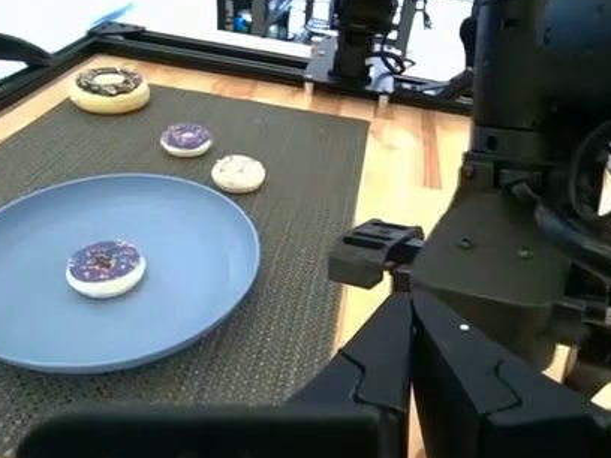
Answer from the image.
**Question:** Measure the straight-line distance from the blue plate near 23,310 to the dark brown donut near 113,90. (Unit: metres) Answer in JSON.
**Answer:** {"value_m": 0.355}

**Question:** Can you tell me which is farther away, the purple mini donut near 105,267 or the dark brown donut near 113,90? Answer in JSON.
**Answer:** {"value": "dark brown donut"}

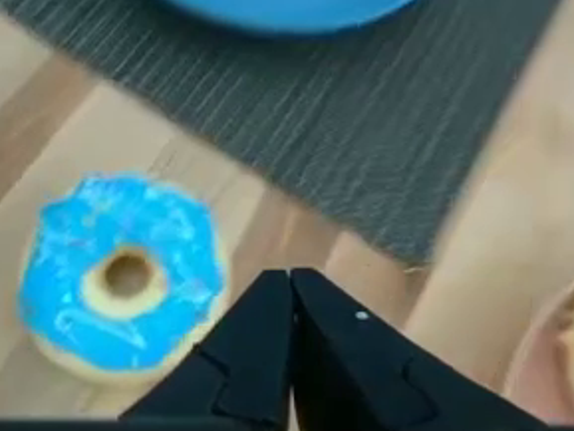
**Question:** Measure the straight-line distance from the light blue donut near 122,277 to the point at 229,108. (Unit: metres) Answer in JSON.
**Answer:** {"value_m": 0.102}

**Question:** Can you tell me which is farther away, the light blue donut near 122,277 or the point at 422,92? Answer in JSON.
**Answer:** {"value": "point at 422,92"}

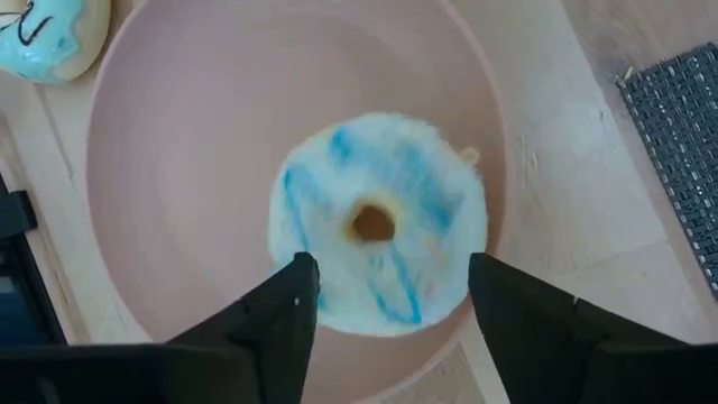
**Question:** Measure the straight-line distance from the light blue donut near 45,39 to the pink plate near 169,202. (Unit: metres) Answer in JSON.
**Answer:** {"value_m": 0.089}

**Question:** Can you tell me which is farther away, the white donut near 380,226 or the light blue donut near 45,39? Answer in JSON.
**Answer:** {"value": "light blue donut"}

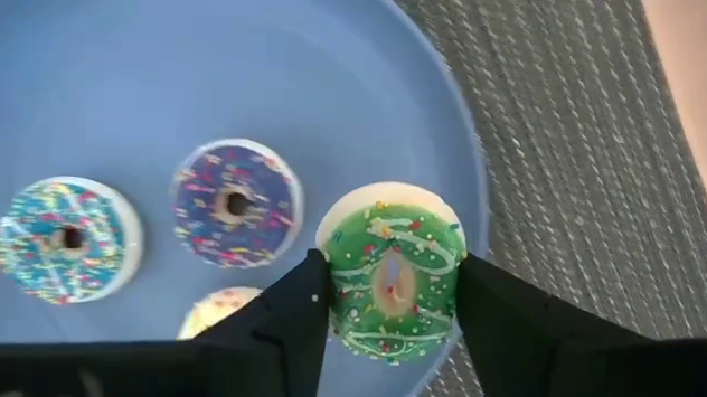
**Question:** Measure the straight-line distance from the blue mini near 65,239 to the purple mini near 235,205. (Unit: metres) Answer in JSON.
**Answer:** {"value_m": 0.065}

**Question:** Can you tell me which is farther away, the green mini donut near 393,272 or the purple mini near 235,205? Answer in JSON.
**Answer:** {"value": "purple mini"}

